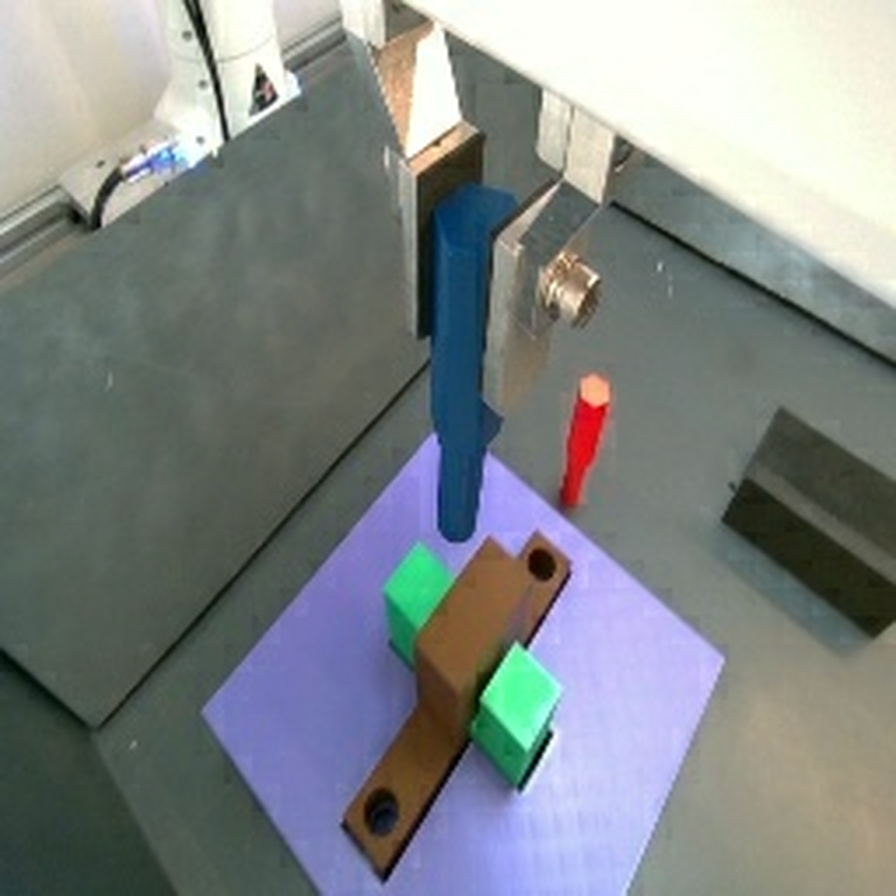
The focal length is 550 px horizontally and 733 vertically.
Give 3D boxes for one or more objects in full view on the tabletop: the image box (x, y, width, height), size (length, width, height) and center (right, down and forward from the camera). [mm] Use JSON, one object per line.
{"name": "red peg", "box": [560, 374, 52, 134], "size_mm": [23, 19, 100], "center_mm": [101, 3, 423]}

